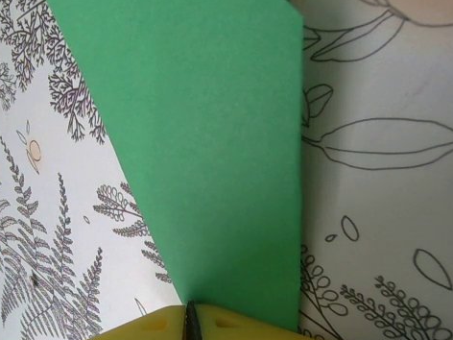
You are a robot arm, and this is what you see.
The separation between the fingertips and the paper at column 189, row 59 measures 0.06 meters.
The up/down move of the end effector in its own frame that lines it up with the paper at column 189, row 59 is 0.06 meters up.
